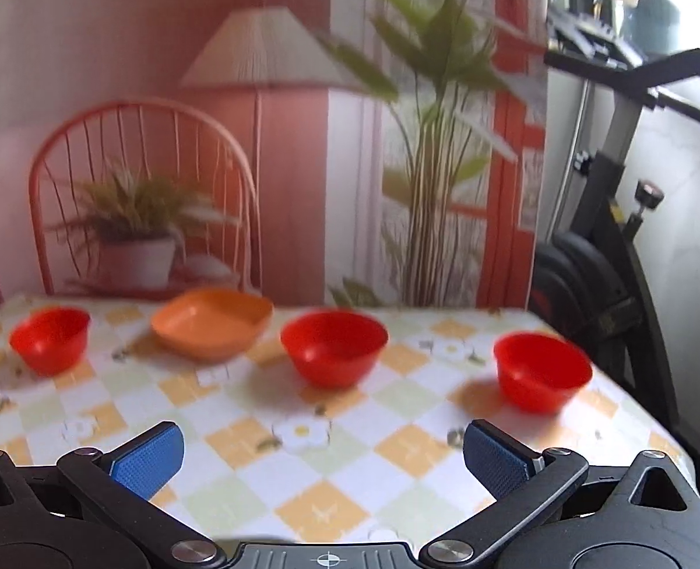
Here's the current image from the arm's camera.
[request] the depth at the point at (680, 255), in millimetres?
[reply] 789 millimetres
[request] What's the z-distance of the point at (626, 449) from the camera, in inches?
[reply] 14.9 inches
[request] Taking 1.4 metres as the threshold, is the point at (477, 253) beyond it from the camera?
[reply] No
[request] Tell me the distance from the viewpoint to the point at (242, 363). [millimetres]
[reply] 506 millimetres
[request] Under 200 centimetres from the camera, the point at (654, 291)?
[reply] Yes
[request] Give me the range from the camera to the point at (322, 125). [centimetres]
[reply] 66.1 centimetres
